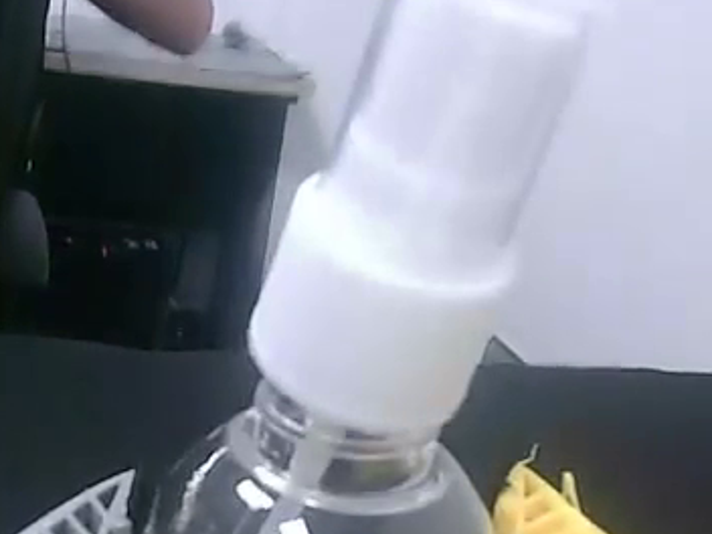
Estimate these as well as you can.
Query: Estimate the extra distance from the camera to the spot at pixel 249,5 compared with the spot at pixel 581,205. Answer in feet. Answer in JSON.
Result: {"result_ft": 1.6}
Query: Estimate the extra distance from the camera to the spot at pixel 561,247 compared with the spot at pixel 648,401. Answer in feet. Answer in JSON.
Result: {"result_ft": 2.9}
Query: Estimate the extra distance from the camera to the spot at pixel 571,197 compared with the spot at pixel 702,63. Answer in feet. Answer in JSON.
Result: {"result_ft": 0.7}
Query: Judging from the image, how far is the spot at pixel 324,37 from the spot at pixel 561,247 (feet)? Answer in JSON.
Result: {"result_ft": 2.3}
Query: What's the depth of the spot at pixel 324,37 in this frame (feet)? Answer in JSON.
Result: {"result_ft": 5.7}
